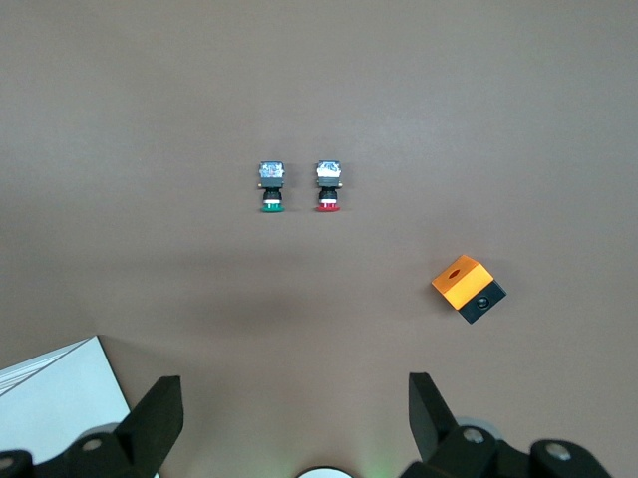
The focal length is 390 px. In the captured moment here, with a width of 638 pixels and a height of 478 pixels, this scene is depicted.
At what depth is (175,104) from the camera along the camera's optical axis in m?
0.617

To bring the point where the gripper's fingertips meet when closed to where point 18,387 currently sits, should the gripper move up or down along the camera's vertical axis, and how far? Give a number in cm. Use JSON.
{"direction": "down", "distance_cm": 13.1}

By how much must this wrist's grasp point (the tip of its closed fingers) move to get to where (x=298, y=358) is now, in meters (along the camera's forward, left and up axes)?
(0.514, 0.029, -0.147)

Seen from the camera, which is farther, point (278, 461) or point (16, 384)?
point (278, 461)

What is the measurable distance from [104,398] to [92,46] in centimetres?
57.7

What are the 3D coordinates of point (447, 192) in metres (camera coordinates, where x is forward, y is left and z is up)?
(0.626, -0.205, 0.078)

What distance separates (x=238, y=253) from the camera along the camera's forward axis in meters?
0.652

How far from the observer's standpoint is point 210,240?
0.650m

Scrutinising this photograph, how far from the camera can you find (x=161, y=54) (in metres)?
0.606

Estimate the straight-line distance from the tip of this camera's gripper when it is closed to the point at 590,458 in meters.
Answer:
0.104

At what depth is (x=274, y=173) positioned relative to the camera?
1.979 ft

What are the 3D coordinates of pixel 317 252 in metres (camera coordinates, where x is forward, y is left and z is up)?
(0.648, 0.006, -0.020)

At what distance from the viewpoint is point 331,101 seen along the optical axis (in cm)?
61.0

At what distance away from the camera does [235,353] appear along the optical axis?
68.0cm

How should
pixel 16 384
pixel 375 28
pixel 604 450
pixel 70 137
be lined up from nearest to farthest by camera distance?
pixel 16 384
pixel 375 28
pixel 70 137
pixel 604 450

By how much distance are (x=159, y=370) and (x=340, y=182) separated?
0.463 meters

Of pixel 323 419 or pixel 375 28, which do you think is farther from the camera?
pixel 323 419

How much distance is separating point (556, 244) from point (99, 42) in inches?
31.85

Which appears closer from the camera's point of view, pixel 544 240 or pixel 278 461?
pixel 544 240

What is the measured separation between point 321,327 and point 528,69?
1.743 feet

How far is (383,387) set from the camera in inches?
26.87

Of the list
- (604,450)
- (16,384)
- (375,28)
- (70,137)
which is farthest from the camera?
(604,450)

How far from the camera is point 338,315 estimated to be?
0.664m

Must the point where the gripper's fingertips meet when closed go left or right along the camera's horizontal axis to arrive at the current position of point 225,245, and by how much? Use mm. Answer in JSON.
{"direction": "left", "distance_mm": 150}

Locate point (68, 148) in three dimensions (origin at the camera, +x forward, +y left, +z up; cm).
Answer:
(63.3, 41.9, 15.2)

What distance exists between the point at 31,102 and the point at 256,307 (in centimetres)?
49.9

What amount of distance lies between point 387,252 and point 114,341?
0.506m
